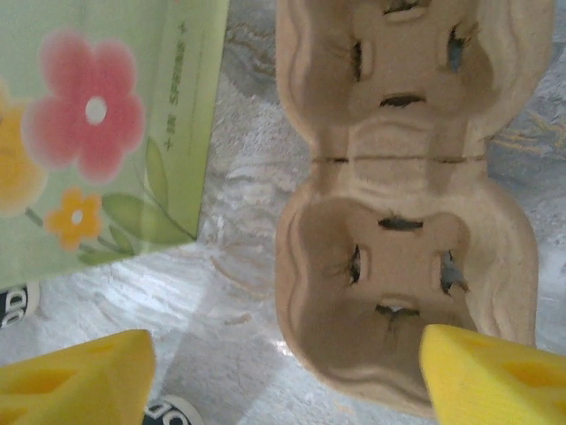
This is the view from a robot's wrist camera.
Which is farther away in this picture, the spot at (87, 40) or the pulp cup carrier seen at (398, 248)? pulp cup carrier seen at (398, 248)
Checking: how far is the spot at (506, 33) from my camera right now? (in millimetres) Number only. 123
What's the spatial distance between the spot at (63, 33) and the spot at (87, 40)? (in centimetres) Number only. 1.2
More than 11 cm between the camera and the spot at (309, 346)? yes
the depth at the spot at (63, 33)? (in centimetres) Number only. 14.2
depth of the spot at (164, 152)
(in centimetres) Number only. 21.3
